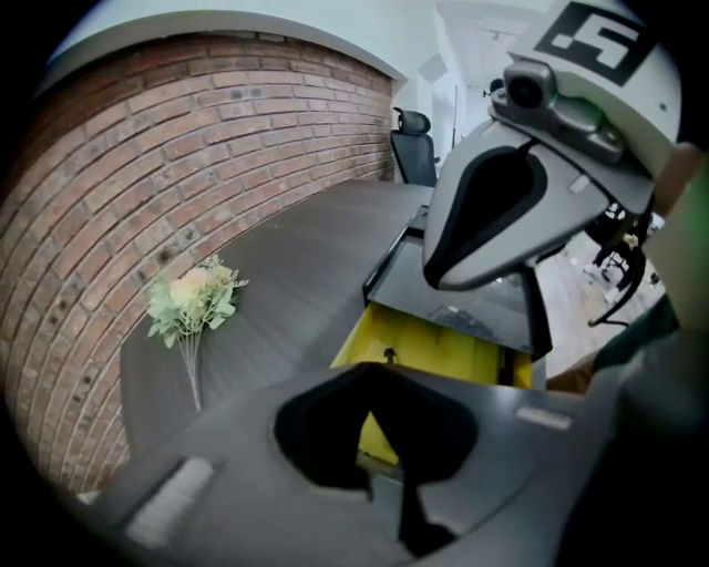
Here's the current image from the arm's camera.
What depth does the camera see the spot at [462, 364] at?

168 millimetres.

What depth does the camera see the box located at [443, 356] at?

179 millimetres.

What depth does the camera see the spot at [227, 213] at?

424 millimetres.

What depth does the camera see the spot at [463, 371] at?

163 millimetres.

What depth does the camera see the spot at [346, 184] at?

751 millimetres.

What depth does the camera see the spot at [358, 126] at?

710 millimetres.

